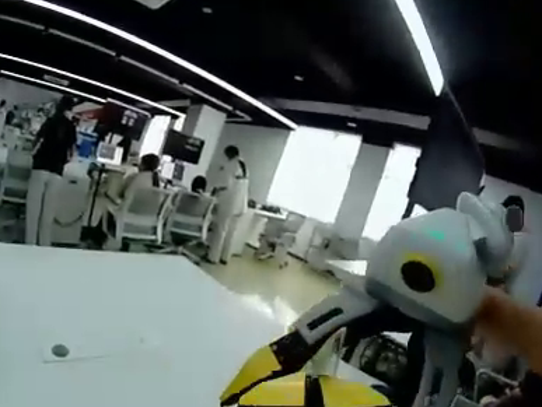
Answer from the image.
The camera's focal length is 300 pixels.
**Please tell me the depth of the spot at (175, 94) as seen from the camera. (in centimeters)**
~633.7 cm

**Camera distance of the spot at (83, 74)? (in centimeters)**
~527.0 cm

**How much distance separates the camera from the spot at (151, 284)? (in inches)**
~36.8 in

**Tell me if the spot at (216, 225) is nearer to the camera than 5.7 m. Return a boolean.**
true

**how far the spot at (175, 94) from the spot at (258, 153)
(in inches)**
~97.5 in

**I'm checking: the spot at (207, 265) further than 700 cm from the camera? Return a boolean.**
false

